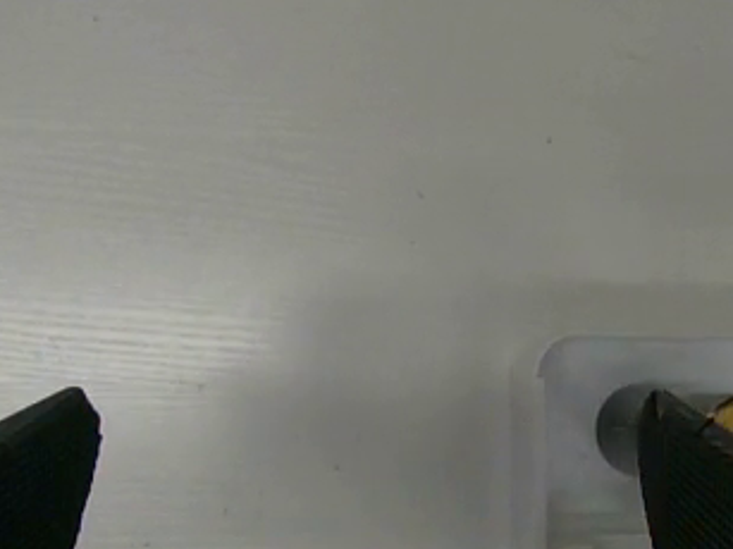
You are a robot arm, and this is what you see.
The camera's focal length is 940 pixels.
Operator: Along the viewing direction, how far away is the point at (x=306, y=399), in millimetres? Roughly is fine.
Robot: 413 mm.
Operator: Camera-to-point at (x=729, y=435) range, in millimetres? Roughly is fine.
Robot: 114 mm.
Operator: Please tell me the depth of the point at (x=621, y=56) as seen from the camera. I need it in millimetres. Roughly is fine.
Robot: 435 mm.
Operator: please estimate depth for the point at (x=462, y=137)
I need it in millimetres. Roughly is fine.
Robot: 427 mm.
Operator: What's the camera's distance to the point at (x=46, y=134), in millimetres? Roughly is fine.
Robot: 415 mm.
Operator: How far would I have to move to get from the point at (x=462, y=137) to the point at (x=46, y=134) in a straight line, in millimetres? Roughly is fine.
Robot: 183 mm.
